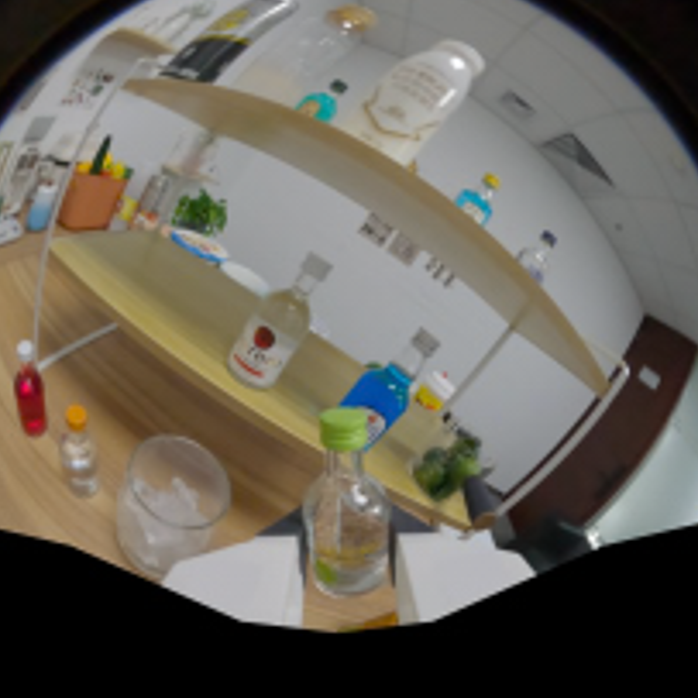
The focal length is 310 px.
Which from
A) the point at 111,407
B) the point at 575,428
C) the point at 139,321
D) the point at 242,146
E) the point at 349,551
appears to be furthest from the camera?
the point at 575,428

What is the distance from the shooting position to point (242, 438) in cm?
36.4

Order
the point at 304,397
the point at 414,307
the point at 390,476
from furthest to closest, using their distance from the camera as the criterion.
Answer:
1. the point at 414,307
2. the point at 304,397
3. the point at 390,476

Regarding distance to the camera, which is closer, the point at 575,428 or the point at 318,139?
the point at 318,139

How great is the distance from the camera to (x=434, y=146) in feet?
5.283

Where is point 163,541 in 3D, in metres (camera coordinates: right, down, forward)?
(-0.102, 0.106, 0.116)

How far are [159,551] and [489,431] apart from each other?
8.513ft

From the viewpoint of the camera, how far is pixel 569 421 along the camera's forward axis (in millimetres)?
2233

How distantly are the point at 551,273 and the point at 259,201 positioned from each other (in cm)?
215.8

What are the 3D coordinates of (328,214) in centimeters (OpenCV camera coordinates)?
(-12.6, -86.9, 180.5)

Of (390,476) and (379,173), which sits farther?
(390,476)

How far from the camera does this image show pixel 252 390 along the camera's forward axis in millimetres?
201

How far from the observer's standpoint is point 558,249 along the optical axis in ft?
5.798

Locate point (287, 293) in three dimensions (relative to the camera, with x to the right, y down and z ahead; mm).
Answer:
(-39, -36, 188)

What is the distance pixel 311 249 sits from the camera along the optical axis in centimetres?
188.3

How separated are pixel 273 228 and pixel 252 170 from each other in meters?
0.467

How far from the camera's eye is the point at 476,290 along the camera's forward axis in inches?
12.88

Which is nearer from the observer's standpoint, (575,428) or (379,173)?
(379,173)

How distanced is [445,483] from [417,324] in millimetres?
1873

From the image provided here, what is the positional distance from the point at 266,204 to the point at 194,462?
1.979 metres

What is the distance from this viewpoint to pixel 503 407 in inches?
86.76

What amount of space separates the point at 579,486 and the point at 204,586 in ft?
9.432

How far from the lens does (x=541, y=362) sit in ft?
6.764
